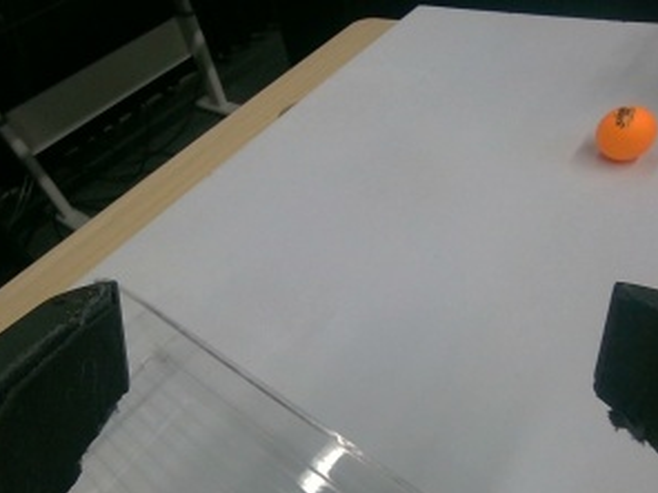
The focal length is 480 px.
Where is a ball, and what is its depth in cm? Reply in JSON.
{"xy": [625, 132], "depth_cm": 35.2}
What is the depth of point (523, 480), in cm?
24.2
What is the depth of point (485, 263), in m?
0.34
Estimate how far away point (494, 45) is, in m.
0.55
